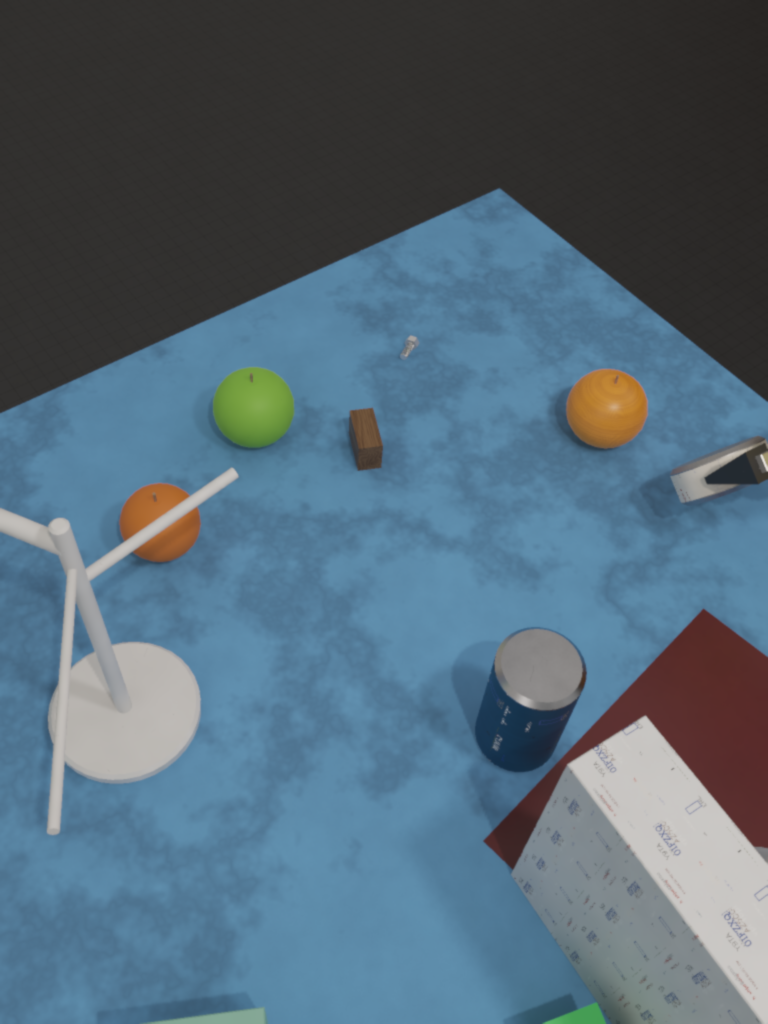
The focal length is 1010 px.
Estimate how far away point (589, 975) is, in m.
0.692
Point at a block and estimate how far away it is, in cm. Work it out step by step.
Position in the image: (365, 439)
Endpoints: (358, 409), (372, 468)
Span in pixels = sqrt((372 - 358)^2 + (468 - 409)^2) = 61 px
True span ≈ 5.8 cm
Distance from the camera = focal length * true span / span in pixels = 1010 * 5.8 / 61 = 96.0 cm
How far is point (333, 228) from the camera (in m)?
2.274
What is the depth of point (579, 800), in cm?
58.4
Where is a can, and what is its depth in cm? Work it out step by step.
Position in the image: (529, 698)
Endpoints: (487, 686), (570, 713)
Span in pixels = sqrt((570 - 487)^2 + (713 - 686)^2) = 87 px
True span ≈ 6.2 cm
Distance from the camera = focal length * true span / span in pixels = 1010 * 6.2 / 87 = 72.0 cm
